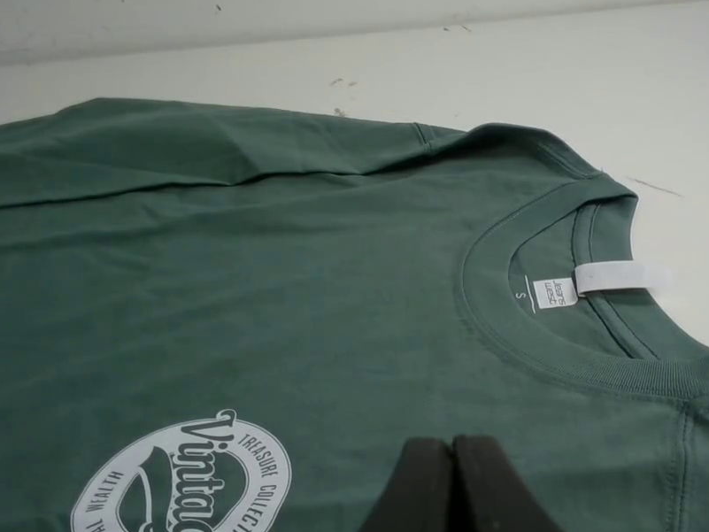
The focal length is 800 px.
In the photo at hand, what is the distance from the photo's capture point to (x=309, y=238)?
1.526 feet

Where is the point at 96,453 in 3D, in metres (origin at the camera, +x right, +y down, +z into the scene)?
(-0.107, 0.078, 0.344)

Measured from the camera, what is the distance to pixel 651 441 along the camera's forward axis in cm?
30.2

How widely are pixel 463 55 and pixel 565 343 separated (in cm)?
42.2

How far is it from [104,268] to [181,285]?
51mm

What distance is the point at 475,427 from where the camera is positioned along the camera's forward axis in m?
0.32

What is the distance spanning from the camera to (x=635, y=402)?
0.32m

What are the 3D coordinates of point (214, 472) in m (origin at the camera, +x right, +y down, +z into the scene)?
(-0.055, 0.082, 0.324)

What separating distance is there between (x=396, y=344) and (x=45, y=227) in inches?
10.03

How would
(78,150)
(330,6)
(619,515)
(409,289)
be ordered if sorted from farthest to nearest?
(330,6) > (78,150) > (409,289) > (619,515)

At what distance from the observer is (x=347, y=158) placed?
0.54m

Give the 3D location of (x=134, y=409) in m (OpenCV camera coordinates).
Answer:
(-0.097, 0.063, 0.363)

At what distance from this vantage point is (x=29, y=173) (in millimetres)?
572

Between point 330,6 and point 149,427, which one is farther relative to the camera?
point 330,6

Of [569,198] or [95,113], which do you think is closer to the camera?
[569,198]

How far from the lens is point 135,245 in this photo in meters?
0.47

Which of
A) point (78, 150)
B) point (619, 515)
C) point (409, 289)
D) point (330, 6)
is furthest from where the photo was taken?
point (330, 6)

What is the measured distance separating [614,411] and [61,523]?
8.62 inches

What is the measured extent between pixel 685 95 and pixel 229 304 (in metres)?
0.38

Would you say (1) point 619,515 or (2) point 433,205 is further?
(2) point 433,205

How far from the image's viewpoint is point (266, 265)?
1.465 ft

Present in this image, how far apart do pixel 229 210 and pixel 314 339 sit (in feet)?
0.46

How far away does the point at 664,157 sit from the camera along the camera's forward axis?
50.2 centimetres
